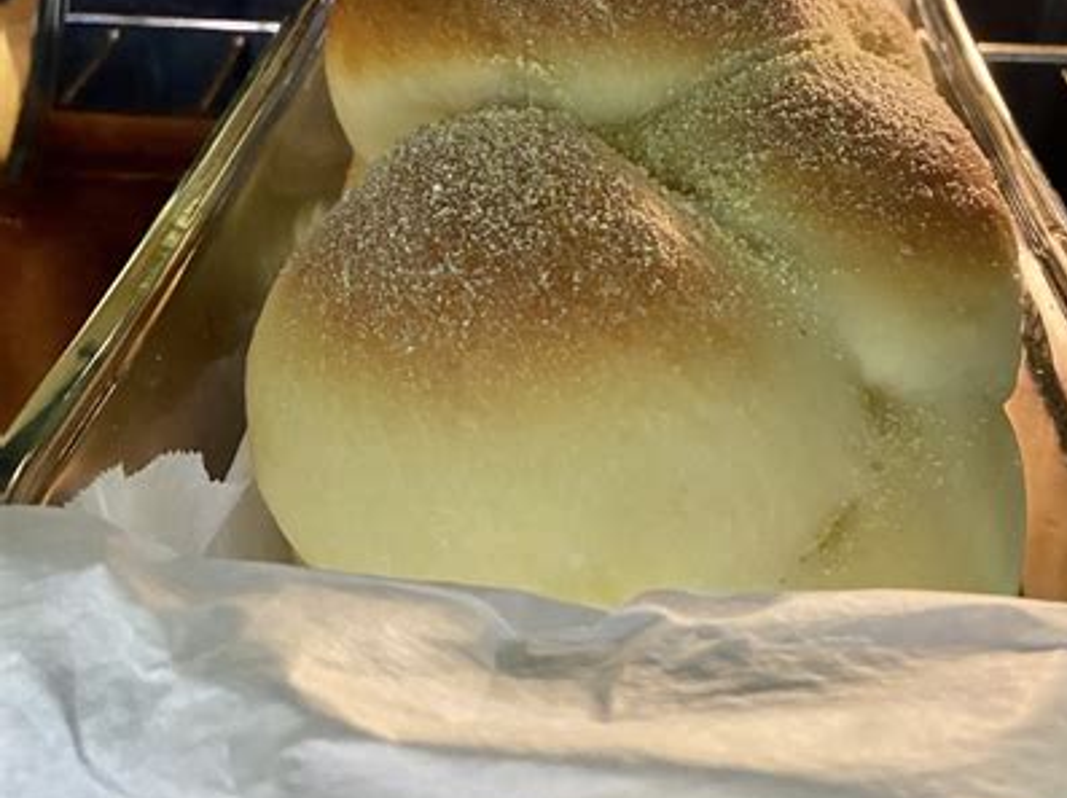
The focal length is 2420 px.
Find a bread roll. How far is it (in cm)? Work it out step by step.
Location: (641, 270)
Endpoints: (334, 38), (1017, 549)
Apparent span = sqrt((1017 - 334)**2 + (549 - 38)**2) = 853 px
Actual span ~ 13.7 cm
Distance = focal length * actual span / apparent span = 2420 * 13.7 / 853 = 38.9 cm
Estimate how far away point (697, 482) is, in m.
0.369
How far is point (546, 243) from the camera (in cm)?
38.2
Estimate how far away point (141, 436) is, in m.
0.421
